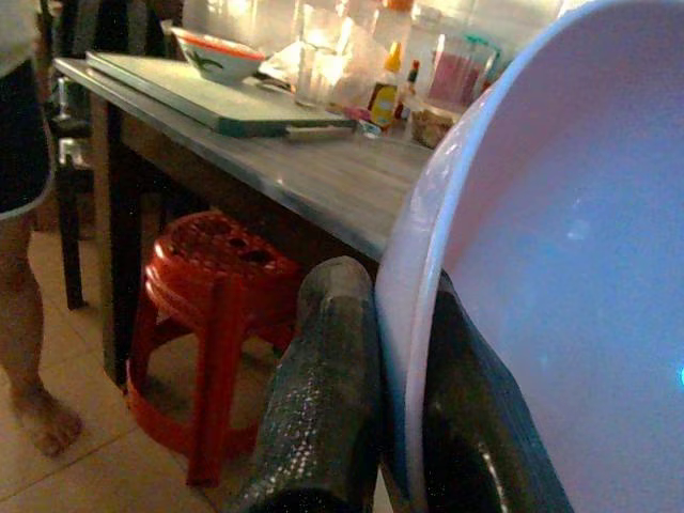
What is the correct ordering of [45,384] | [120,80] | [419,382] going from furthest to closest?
1. [45,384]
2. [120,80]
3. [419,382]

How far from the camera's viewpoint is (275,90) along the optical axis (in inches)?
32.81

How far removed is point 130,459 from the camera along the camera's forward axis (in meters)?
0.906

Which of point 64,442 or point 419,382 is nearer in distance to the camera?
point 419,382

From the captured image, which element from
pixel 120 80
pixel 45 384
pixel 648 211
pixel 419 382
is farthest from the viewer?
pixel 45 384

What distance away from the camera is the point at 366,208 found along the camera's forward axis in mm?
452

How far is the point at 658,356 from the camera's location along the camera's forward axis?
14.6 centimetres

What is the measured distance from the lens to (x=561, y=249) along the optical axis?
0.437 feet

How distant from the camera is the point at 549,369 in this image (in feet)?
0.458

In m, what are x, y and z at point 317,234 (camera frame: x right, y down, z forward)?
(-0.024, -0.015, 0.422)

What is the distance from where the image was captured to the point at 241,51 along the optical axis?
718 mm

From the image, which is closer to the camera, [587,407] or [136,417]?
[587,407]

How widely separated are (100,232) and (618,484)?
89.1cm

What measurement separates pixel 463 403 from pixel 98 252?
94.4cm

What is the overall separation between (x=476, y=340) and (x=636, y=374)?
119mm

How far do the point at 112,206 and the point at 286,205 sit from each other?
491 millimetres

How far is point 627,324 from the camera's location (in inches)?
5.78

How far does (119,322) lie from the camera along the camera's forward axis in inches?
35.72

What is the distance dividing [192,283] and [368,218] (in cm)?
37.2

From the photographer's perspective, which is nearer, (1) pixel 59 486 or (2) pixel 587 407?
(2) pixel 587 407

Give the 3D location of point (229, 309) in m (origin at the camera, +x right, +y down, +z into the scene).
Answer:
(-0.174, 0.091, 0.665)

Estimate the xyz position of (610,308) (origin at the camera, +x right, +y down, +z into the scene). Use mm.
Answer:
(90, 19, 145)

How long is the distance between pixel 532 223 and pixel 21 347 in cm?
96.4
